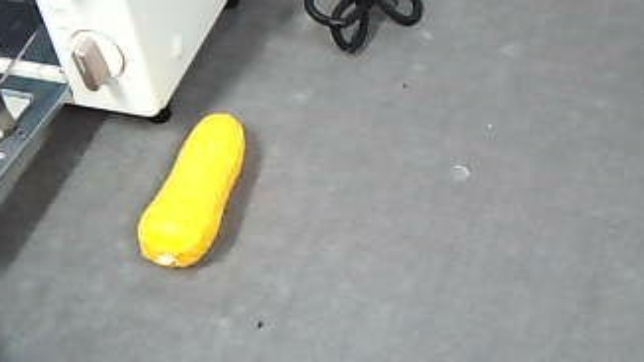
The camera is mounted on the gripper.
Operator: Is the small yellow fruit at x=180, y=222 small enough across to fit a 0.067 metres opening? Return a boolean.
Robot: True
